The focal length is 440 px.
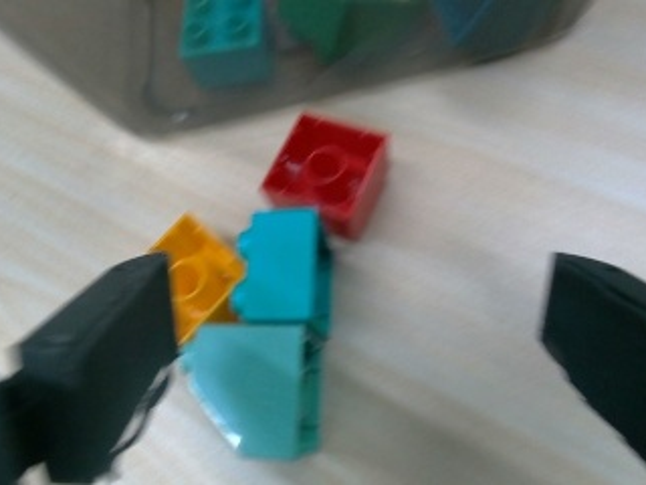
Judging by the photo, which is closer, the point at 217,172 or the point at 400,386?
the point at 400,386

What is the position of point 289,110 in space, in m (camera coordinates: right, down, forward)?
(-0.013, -0.053, 0.177)

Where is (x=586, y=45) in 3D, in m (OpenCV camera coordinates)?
(0.101, -0.075, 0.167)

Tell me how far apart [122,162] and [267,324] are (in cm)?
11.0

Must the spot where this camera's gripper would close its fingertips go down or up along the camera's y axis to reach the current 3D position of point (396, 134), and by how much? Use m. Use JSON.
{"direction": "up", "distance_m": 0.047}

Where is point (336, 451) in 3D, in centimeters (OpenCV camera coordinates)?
(0.4, 6.2, 13.0)

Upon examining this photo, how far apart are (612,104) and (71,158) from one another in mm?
216

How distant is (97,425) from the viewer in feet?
0.20

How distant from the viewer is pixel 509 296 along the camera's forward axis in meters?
0.14

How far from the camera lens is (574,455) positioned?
0.12m

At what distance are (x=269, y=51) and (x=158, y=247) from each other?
0.243 feet

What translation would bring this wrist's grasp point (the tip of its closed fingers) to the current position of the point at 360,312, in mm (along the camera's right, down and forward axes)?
(4, 16, 31)

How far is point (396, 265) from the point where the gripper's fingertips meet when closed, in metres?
0.04

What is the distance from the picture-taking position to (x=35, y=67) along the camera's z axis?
0.22 meters

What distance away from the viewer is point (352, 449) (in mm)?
129

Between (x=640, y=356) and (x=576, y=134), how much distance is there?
0.11 m

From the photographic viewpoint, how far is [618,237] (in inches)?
5.45

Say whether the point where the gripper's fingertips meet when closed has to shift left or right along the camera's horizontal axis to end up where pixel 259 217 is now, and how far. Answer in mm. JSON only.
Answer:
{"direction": "left", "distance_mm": 27}

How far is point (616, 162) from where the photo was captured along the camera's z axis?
0.484 feet

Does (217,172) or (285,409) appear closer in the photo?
(285,409)

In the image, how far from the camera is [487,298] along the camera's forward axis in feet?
0.45

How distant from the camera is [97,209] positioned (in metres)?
0.18

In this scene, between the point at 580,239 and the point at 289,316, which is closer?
the point at 289,316

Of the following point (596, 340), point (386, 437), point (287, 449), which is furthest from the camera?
point (386, 437)

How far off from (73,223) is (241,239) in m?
0.09

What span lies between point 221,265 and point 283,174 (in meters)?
0.04

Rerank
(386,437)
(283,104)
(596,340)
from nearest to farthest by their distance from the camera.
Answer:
(596,340) → (386,437) → (283,104)
